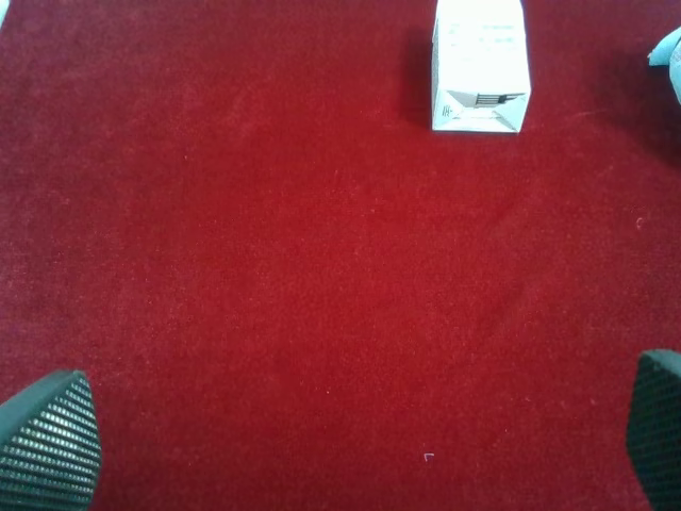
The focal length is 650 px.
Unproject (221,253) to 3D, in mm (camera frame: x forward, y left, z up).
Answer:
(420, 79, 2)

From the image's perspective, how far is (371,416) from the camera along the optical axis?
0.36 meters

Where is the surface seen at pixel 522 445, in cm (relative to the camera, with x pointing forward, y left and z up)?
(35.5, -9.7, -10.2)

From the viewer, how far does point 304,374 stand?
376mm

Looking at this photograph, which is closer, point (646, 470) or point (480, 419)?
point (646, 470)

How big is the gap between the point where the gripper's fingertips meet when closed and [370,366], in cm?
26.1

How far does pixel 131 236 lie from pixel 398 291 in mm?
178

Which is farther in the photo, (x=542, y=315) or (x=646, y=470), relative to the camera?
(x=542, y=315)

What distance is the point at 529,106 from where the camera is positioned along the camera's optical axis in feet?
1.62

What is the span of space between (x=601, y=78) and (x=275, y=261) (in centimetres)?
29.8

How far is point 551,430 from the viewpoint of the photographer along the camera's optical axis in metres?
0.36

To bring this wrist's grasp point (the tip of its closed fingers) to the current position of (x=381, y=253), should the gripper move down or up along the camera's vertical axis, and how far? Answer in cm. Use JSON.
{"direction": "up", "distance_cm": 3.0}

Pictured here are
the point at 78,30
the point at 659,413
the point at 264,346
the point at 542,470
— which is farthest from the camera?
the point at 78,30

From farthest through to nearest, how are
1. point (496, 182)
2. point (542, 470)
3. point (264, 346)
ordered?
point (496, 182) > point (264, 346) > point (542, 470)

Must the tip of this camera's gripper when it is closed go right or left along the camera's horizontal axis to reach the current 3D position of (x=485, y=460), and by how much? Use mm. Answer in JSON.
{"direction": "right", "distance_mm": 72}

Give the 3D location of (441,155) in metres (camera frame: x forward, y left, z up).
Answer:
(0.466, -0.070, 0.072)

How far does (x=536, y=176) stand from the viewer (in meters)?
0.46

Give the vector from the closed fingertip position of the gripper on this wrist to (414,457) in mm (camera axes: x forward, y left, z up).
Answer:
(231, -34, -80)

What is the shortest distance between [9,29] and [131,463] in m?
0.39

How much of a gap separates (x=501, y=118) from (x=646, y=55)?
6.08 inches

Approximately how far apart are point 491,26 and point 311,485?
34.1cm

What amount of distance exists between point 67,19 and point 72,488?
52.8 centimetres

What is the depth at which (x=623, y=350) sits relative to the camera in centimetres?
38.6

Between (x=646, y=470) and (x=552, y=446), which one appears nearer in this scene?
(x=646, y=470)

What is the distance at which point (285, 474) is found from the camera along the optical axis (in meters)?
0.34

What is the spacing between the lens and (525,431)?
359mm

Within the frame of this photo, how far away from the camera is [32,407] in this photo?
10.0 centimetres
